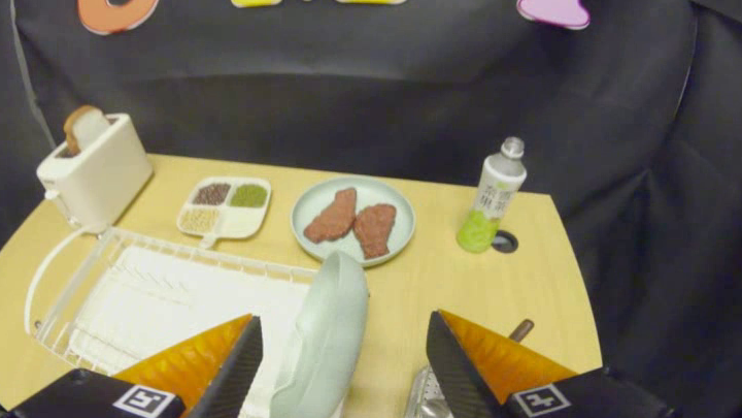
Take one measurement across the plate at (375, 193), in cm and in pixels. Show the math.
Physical size ≈ 21.0 cm
Opposite edges: (291, 210), (413, 229)
Size in the image = √((413 − 291)² + (229 − 210)²) = 123 px
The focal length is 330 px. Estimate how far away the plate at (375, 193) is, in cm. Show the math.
Distance from the camera = focal length × physical size / size in the image = 330 × 21.0 / 123 = 56.3 cm
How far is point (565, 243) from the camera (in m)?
0.52
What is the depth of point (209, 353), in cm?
10.2
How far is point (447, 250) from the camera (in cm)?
51.3
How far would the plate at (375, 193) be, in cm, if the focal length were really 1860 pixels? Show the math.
Distance from the camera = focal length × physical size / size in the image = 1860 × 21.0 / 123 = 317.6 cm
